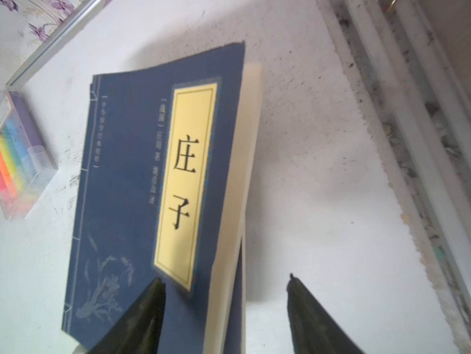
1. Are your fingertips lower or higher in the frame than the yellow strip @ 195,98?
lower
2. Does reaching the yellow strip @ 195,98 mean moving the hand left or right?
left
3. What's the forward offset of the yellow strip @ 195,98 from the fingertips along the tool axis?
approx. 3.6 centimeters
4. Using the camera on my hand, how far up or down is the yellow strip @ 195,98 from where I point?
7.6 centimeters up
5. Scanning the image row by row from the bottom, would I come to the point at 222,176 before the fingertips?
no
